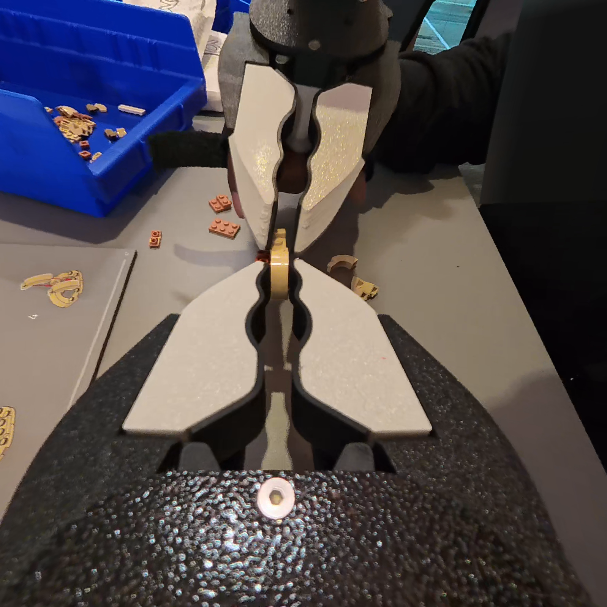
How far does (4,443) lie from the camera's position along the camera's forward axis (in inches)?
6.01

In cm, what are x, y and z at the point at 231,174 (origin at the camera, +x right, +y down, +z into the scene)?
(-4.3, -7.6, 17.2)

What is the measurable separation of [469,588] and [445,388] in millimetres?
38

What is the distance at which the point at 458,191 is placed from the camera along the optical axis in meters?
0.352

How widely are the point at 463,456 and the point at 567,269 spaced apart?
242mm

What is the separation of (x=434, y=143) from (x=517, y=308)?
0.185m

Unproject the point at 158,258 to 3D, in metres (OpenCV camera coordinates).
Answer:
(-0.119, -0.038, 0.240)

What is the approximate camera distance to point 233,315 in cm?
9.3

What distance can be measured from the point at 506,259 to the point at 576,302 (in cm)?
8.0

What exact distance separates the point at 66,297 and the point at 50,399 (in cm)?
7.3

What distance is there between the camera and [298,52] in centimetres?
14.8

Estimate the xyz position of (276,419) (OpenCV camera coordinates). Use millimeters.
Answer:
(-17, 69, 187)

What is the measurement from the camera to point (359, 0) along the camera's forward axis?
155 millimetres

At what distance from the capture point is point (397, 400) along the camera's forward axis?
72 mm

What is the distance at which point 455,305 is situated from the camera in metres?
0.258

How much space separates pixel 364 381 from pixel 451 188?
1.143 feet

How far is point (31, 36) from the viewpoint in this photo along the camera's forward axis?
31.1 centimetres

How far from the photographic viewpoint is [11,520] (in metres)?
0.048
